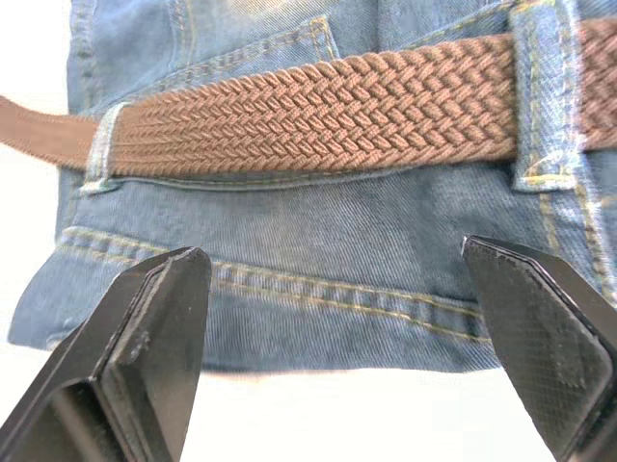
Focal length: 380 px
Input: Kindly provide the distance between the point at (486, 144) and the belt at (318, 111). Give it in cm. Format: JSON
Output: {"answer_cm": 4.5}
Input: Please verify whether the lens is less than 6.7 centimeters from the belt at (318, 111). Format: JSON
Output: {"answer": false}
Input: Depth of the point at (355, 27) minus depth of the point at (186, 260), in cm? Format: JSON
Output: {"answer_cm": 5.2}
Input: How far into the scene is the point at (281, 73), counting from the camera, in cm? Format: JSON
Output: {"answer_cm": 11.0}
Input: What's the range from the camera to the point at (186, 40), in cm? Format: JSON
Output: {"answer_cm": 16.5}
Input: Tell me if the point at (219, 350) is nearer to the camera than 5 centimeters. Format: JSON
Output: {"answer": false}
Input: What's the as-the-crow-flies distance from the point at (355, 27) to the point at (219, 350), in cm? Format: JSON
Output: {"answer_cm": 12.0}
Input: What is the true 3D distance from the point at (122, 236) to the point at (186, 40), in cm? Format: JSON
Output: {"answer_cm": 9.1}
